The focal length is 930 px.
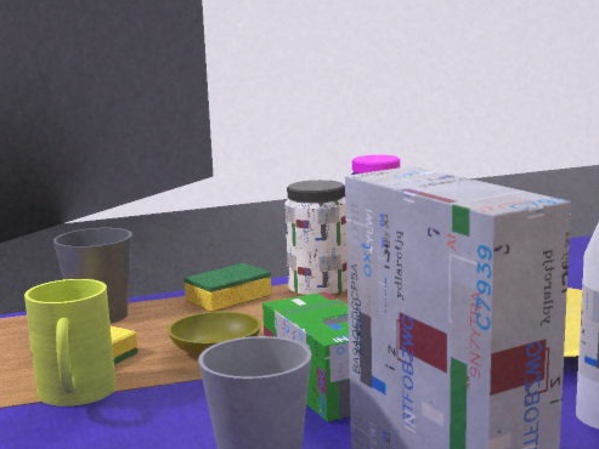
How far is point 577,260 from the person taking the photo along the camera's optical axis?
48.05 inches

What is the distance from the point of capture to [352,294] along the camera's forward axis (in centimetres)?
67.6

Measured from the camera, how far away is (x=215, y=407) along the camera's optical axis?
0.657 metres

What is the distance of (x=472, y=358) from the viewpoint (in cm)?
56.4

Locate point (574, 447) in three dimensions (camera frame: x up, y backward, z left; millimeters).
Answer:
(-173, -721, -213)

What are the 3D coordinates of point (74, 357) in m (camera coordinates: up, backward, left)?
(-0.118, -0.816, 0.199)

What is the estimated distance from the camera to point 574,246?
1284 millimetres

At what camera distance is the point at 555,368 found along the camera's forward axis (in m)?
0.577

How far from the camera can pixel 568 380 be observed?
0.846m

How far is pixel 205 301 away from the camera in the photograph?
42.12 inches
